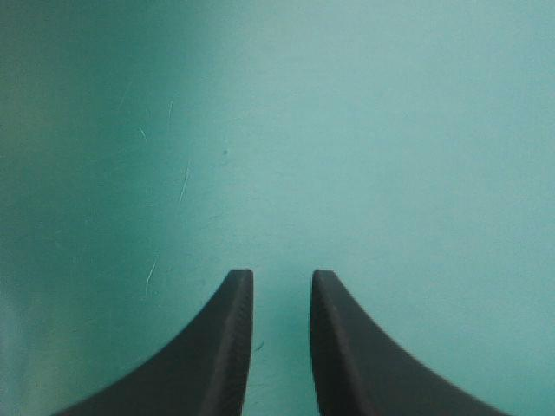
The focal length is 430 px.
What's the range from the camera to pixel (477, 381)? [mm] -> approx. 309mm
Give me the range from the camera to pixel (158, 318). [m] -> approx. 0.329m
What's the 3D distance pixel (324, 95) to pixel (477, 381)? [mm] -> approx. 248mm
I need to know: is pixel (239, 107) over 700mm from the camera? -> no
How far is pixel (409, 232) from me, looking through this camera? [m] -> approx. 0.336m
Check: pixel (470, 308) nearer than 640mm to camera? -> yes
